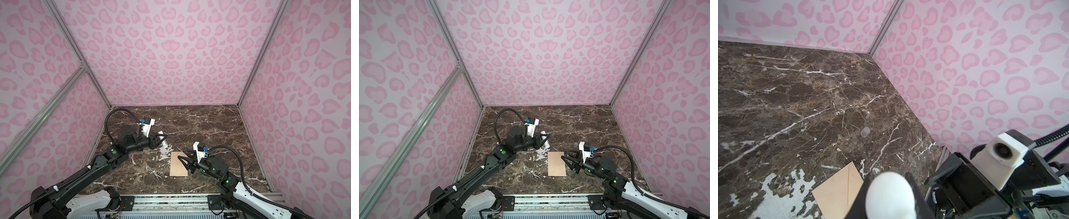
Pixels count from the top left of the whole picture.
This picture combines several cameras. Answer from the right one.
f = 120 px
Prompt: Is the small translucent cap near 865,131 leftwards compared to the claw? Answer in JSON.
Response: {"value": true}

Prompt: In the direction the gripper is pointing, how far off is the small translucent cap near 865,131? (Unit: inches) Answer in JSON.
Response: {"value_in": 11.1}

